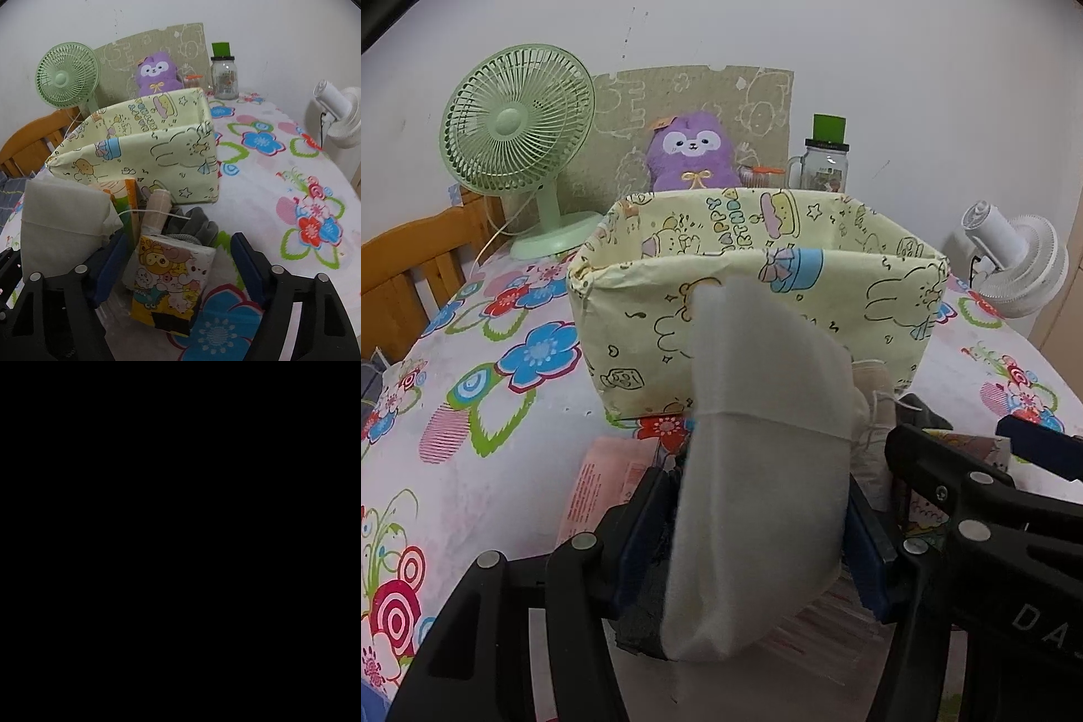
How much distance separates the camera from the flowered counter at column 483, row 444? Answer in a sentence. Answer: The depth is 18.3 cm.
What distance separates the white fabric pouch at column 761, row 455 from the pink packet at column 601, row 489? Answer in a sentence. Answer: That's roughly 11.0 cm.
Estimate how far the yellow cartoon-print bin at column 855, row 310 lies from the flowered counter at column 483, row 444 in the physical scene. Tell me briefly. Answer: Best guess: 24.2 cm.
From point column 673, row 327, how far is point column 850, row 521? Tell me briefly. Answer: Estimated: 11.1 cm.
